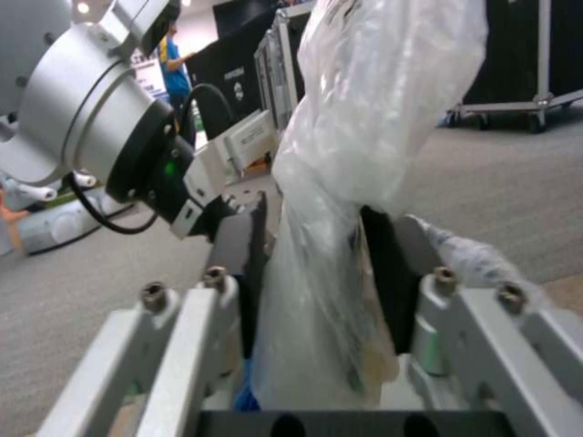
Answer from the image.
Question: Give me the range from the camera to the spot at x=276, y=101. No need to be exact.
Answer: about 1.51 metres

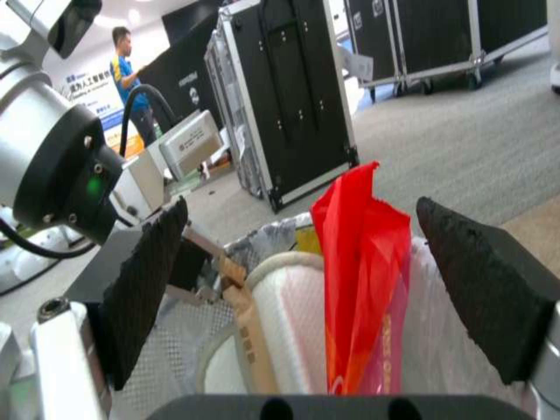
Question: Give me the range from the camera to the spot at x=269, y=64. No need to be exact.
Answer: about 1.23 metres

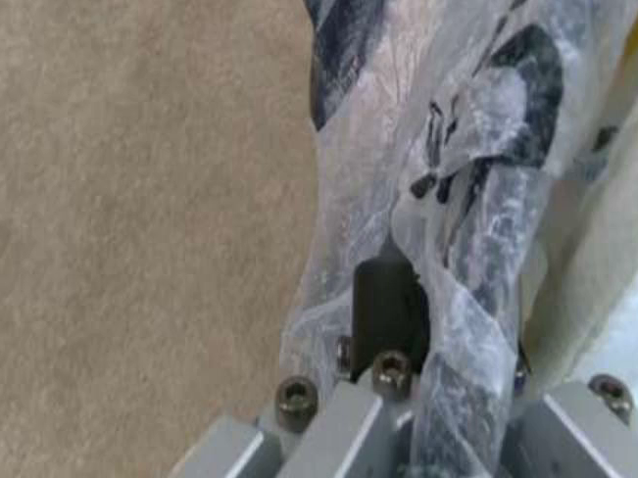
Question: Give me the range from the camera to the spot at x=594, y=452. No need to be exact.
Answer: about 0.07 metres

